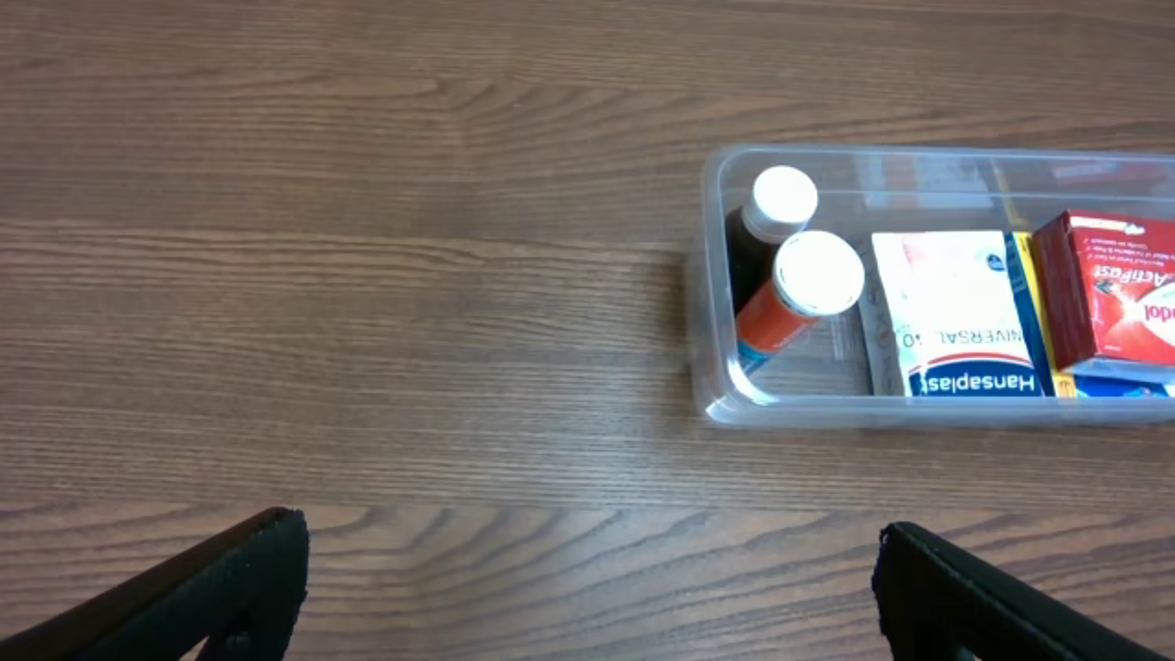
How wide does the hand have to open to take the white ribbed cap near x=784, y=199? I need it in meters.

0.026

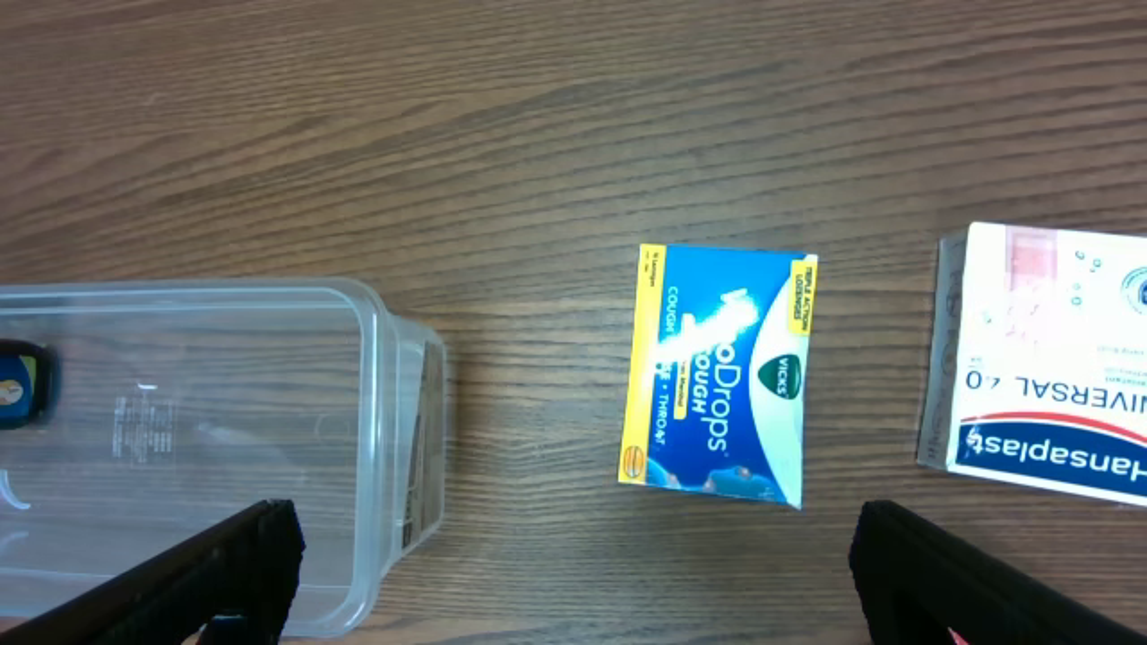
How wide does the hand have to open to take the box near x=723, y=314? I need it in meters.

0.077

